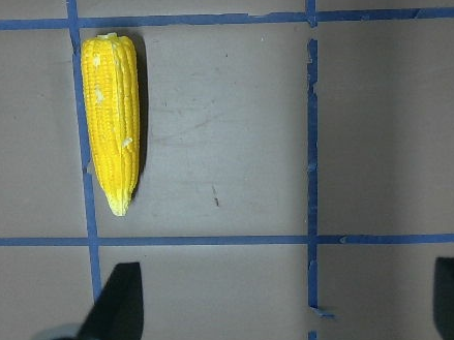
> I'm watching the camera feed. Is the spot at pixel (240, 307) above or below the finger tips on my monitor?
Below.
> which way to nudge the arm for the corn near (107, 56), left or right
left
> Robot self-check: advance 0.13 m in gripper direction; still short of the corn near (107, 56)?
Yes.
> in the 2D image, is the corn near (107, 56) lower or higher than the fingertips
Higher.
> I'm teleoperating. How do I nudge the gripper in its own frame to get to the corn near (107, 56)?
Left by 0.144 m, up by 0.065 m and forward by 0.291 m.
